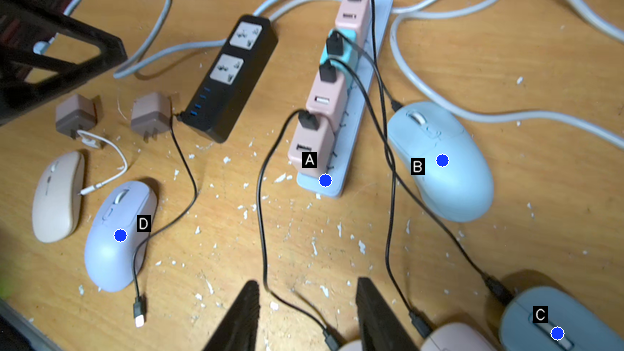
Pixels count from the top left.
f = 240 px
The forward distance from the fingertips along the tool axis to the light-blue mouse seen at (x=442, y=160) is 12 cm.
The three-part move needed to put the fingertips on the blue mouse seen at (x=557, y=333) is 16 cm right, 8 cm down and 3 cm forward.
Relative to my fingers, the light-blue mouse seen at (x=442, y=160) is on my right.
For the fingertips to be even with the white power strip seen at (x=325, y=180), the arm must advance 13 cm.
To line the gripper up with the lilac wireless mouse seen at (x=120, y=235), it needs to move 20 cm left.
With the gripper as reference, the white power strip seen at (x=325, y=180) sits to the right.
